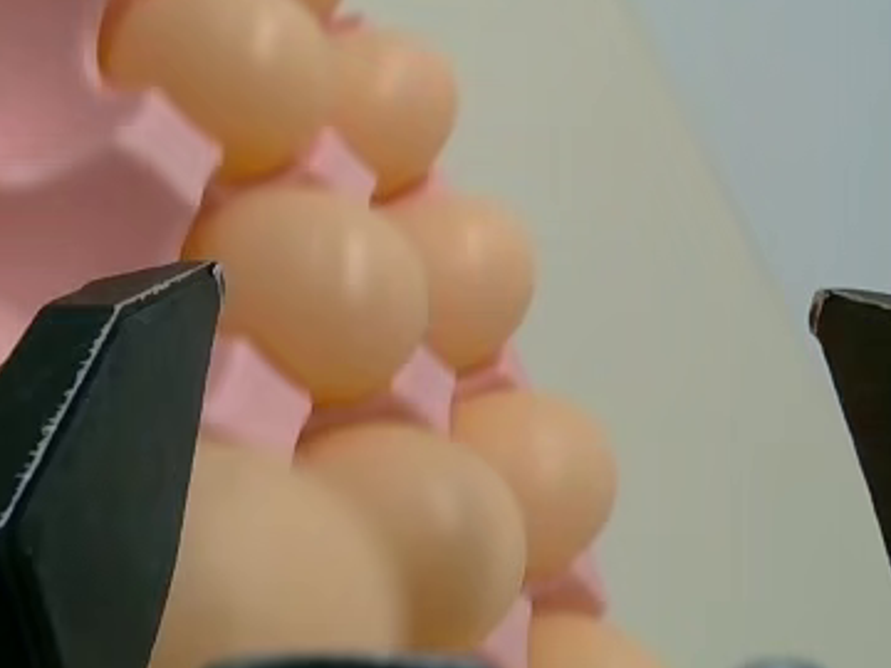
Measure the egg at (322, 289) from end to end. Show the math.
Physical size ≈ 4.0 cm
Edge pixels: (218, 210), (409, 355)
Size in the image = √((409 − 218)² + (355 − 210)²) = 240 px
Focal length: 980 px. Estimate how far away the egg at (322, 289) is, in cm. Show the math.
Depth = focal length × physical size / size in the image = 980 × 4.0 / 240 = 16.3 cm
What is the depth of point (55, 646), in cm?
6.1
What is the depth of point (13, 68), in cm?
16.0
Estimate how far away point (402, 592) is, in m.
0.134
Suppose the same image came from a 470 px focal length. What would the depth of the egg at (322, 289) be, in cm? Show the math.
Depth = focal length × physical size / size in the image = 470 × 4.0 / 240 = 7.8 cm
